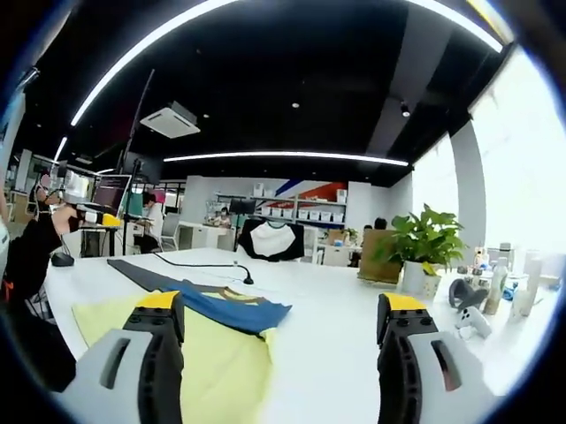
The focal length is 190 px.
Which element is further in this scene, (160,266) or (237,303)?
(160,266)

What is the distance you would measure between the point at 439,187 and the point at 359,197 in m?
2.764

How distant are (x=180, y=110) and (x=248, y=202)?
8.107 feet

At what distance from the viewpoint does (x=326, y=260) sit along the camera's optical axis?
2829 millimetres

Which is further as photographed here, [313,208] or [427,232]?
[313,208]

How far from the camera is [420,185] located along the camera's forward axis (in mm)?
3160

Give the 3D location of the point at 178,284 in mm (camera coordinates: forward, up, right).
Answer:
(448, -212, -296)

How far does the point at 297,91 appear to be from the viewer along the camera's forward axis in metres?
2.274

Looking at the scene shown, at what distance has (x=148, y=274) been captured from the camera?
475 mm

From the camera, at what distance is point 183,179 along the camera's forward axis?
246.57 inches

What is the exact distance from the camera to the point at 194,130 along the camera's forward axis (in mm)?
3009

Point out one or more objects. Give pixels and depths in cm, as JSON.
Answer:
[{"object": "white worktop", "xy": [345, 327], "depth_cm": 34.8}, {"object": "yellow-and-blue garment", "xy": [217, 340], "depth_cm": 25.3}]

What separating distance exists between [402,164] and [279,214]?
3648 mm

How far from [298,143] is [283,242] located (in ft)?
10.239

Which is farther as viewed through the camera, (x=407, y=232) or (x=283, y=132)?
(x=283, y=132)

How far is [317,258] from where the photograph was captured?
2.354 metres

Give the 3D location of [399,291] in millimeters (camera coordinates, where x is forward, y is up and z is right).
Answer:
(586, -324, 474)

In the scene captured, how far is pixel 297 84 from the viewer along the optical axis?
2.122 m
